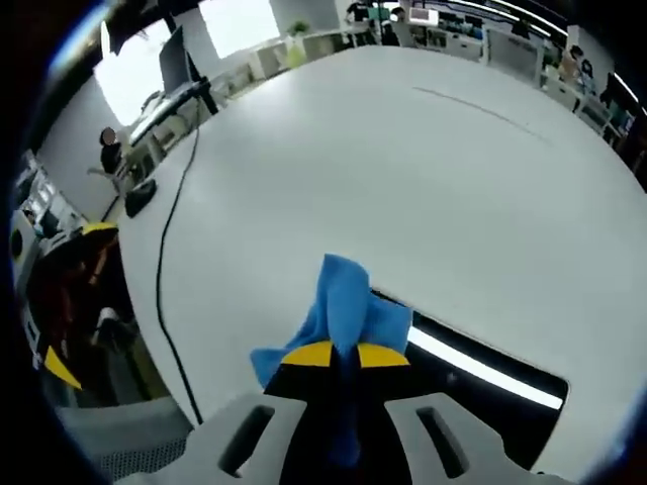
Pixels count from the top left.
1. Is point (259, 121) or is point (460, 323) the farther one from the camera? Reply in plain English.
Of point (259, 121) and point (460, 323), the one farther from the camera is point (259, 121).
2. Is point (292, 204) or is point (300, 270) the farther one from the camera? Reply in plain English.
Of point (292, 204) and point (300, 270), the one farther from the camera is point (292, 204).
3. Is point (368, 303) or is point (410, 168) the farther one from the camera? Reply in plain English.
Of point (368, 303) and point (410, 168), the one farther from the camera is point (410, 168).
